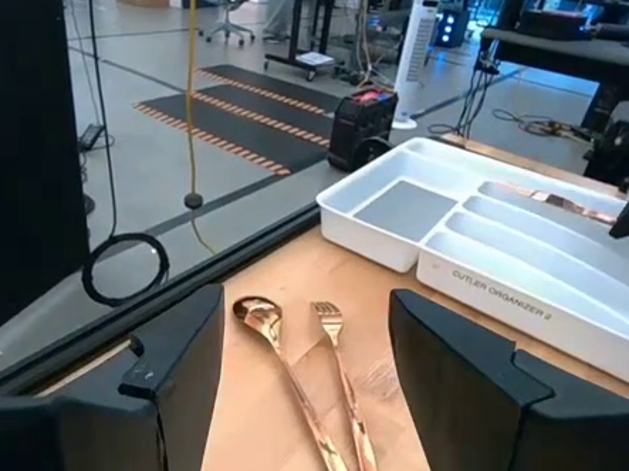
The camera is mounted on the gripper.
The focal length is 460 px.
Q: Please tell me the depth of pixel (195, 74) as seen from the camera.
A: 398cm, roughly.
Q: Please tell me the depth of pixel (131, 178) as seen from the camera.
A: 231cm, roughly.
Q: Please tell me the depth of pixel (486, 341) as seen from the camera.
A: 8cm, roughly.
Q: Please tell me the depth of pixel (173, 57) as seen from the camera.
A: 409cm, roughly.
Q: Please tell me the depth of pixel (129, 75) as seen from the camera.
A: 375cm, roughly.
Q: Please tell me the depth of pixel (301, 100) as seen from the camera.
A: 368cm, roughly.
